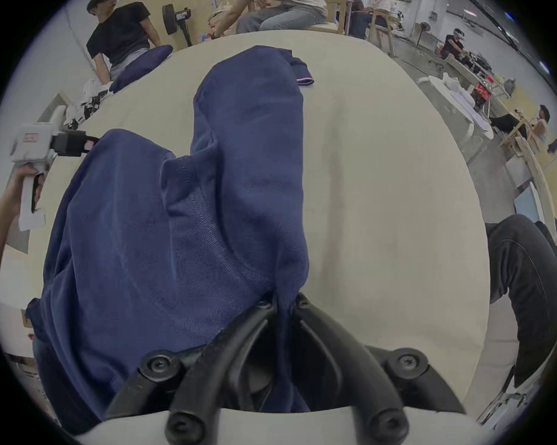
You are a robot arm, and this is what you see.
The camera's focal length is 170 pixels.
Prompt: depth of the spot at (376, 104)
A) 6.4 in B) 3.8 in
Response: A) 6.4 in

Prompt: Distance of the spot at (328, 169) from the lens?
A) 1.5 in B) 2.8 in C) 5.2 in
Response: C) 5.2 in

Prompt: Could you check which is nearer to the camera, the spot at (389, 209) or the spot at (415, 131)?
A) the spot at (389, 209) B) the spot at (415, 131)
Response: A) the spot at (389, 209)

